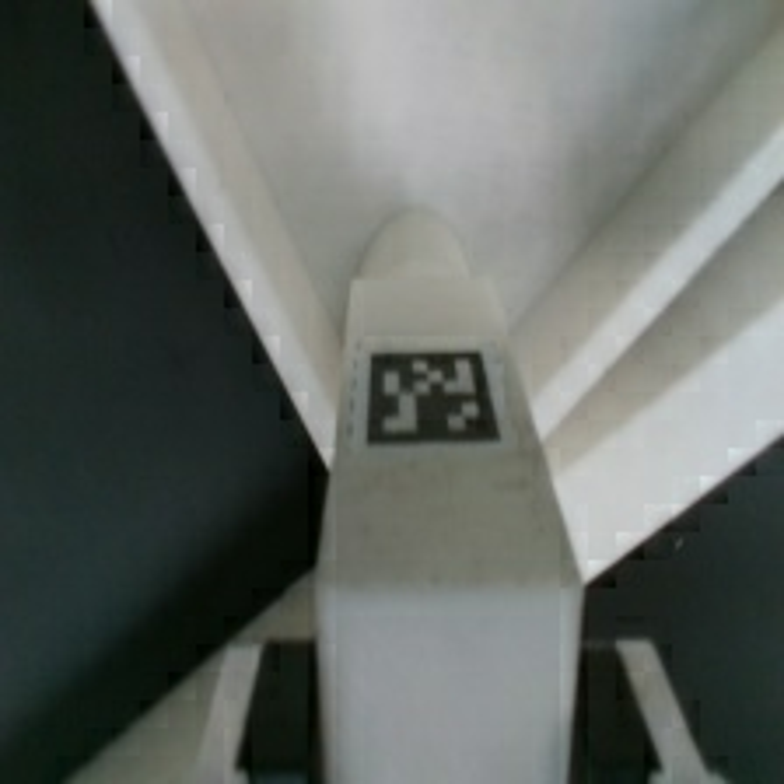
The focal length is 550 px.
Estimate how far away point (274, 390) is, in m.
0.157
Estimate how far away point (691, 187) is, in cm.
12.8
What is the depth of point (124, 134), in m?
0.139
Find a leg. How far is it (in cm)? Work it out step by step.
Position in the image: (435, 526)
Endpoints: (330, 500), (551, 500)
Size in pixels = 551 - 330 = 221 px
Physical size ≈ 2.7 cm
Depth = focal length · physical size / size in pixels = 550 · 2.7 / 221 = 6.7 cm
